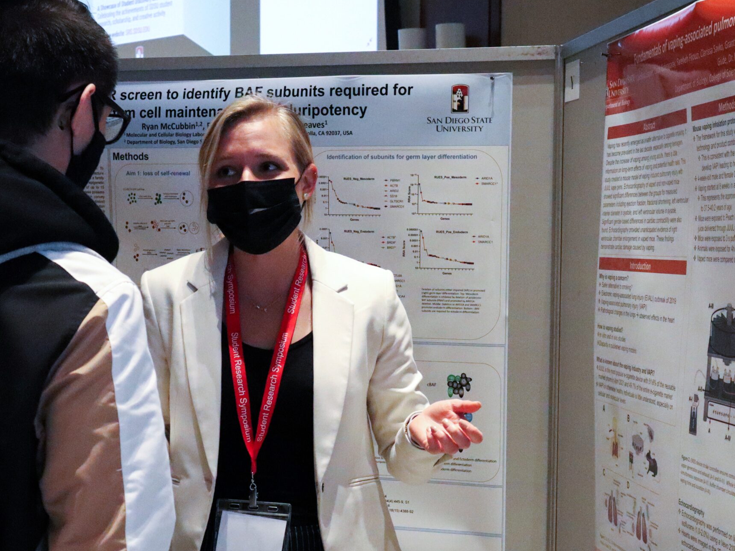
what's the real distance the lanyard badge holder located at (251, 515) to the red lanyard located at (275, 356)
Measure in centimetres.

I'd say 22.9 centimetres.

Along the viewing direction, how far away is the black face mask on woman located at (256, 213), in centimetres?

188.2 centimetres or so.

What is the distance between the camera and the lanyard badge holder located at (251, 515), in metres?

About 1.822 metres.

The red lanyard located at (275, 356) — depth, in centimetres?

About 185.6 centimetres from the camera.

